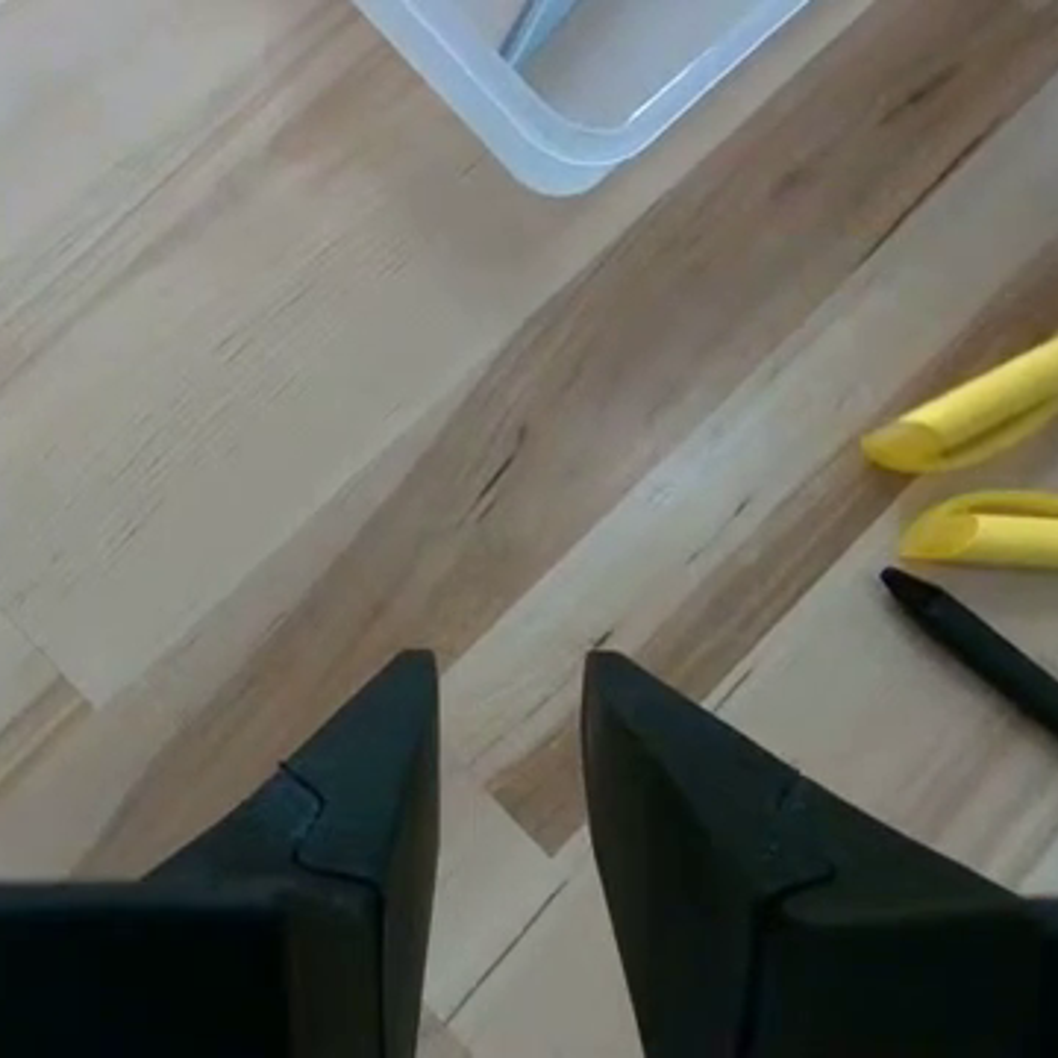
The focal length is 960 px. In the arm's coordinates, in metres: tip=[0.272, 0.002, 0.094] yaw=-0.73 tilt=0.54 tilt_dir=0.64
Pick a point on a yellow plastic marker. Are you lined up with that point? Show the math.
Yellow plastic marker: at (1033, 530)
Spot straight below the gripper: (429, 706)
Gap right in the picture ≈ 0.133 m
Gap up in the picture ≈ 0.039 m
Picture right, in the arm's axes = (cos(yaw), sin(yaw)) = (cos(-0.73), sin(-0.73)) = (0.745, -0.667)
Picture up, in the arm's axes = (-sin(yaw), cos(yaw)) = (0.667, 0.745)
Move = gap right * picture right + gap up * picture up = 0.133 * (0.745, -0.667) + 0.039 * (0.667, 0.745) = (0.125, -0.060) m
New position = tip + move = (0.272, 0.002) + (0.125, -0.060) = (0.397, -0.058) m
Distance to move = sqrt(0.125^2 + (-0.060)^2) = 0.139 m
Lined up (within 0.02 m)? 0.139 >= 0.02, so no
